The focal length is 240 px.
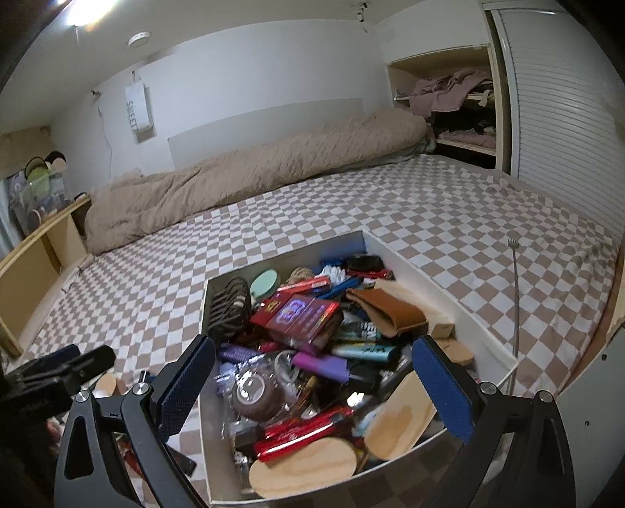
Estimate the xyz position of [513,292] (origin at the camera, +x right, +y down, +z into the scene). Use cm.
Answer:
(34.8, 4.0, 31.6)

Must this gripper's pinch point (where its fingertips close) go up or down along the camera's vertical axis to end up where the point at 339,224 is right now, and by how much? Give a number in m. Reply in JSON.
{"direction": "up", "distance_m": 0.161}

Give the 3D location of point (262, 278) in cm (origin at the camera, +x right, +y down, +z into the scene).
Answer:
(-7.8, 1.3, 35.4)

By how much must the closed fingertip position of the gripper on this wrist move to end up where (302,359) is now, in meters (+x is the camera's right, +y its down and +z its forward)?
(-0.013, 0.050, 0.090)

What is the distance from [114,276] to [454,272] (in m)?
1.042

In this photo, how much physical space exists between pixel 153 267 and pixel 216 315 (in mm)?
558

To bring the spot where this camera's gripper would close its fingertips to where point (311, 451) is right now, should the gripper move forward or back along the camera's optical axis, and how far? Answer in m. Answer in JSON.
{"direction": "forward", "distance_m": 0.019}

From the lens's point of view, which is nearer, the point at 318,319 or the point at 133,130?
the point at 318,319

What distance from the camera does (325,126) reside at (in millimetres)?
1105

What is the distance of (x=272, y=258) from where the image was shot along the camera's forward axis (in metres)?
0.362

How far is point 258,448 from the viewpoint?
15.1 cm

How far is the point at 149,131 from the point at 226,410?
141.2 cm

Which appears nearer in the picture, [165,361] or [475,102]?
[165,361]

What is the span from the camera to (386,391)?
7.29 inches

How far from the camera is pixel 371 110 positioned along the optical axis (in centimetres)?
124.7

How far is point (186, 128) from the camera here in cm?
100.6

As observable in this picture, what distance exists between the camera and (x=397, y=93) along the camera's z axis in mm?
1188

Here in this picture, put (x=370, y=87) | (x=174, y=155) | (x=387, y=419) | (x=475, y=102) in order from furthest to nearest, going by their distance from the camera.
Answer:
(x=370, y=87), (x=174, y=155), (x=475, y=102), (x=387, y=419)

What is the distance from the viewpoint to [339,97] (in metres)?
1.161

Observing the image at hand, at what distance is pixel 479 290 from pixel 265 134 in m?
1.253

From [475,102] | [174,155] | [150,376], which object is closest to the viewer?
[150,376]

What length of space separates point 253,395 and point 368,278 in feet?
0.719

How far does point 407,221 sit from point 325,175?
58.7 cm

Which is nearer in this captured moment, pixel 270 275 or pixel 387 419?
pixel 387 419

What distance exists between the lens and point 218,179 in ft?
3.222

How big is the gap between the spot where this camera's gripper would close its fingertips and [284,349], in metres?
0.132

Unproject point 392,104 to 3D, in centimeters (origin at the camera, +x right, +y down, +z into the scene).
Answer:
(50.7, -107.6, 125.6)
